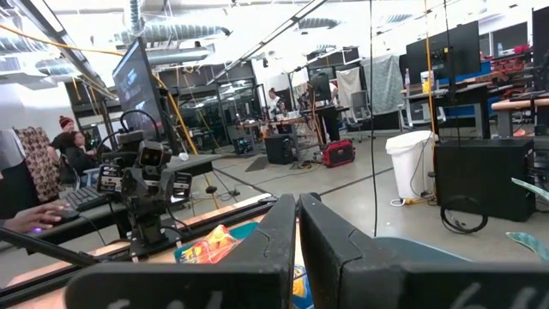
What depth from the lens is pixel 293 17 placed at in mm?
5245

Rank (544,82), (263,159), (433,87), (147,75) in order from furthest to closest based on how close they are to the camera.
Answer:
(263,159) > (433,87) > (544,82) > (147,75)

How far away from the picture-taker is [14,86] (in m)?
4.270

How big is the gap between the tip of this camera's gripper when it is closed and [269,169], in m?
4.619

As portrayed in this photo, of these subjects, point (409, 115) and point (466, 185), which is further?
point (409, 115)

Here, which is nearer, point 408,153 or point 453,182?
point 453,182

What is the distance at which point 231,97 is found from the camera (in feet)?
18.751

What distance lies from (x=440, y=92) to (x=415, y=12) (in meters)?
3.795

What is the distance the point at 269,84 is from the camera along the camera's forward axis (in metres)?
5.790

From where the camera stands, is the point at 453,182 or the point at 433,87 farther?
the point at 433,87

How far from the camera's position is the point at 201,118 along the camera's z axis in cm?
563.5

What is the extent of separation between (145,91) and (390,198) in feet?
7.937

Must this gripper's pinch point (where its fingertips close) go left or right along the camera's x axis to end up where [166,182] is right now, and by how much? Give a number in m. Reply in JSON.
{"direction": "left", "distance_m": 0.231}

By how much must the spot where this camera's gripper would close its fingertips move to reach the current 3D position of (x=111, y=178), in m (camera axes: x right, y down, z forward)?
(-0.331, 0.025, 0.440)

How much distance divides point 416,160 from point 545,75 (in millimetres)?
1009

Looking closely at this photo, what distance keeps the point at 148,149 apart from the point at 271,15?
5.390 meters

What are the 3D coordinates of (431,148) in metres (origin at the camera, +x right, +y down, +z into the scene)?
(1.404, -0.062, 2.431)

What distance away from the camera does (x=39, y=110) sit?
14.715 ft

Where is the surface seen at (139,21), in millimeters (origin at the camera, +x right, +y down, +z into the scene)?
(-1914, -1931, 3970)

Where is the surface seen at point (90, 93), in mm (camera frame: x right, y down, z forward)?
(-3215, -1096, 4874)

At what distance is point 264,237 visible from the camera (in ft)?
0.225

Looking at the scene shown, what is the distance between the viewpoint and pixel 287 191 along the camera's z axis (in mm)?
3386

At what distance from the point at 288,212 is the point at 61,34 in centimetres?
512.4

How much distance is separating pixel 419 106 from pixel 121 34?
4.590m

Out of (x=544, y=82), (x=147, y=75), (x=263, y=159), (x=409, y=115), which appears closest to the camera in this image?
(x=147, y=75)

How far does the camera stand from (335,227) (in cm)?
7.4

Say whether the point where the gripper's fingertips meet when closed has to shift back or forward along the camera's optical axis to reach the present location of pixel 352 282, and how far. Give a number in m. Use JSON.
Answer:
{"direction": "back", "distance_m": 0.059}
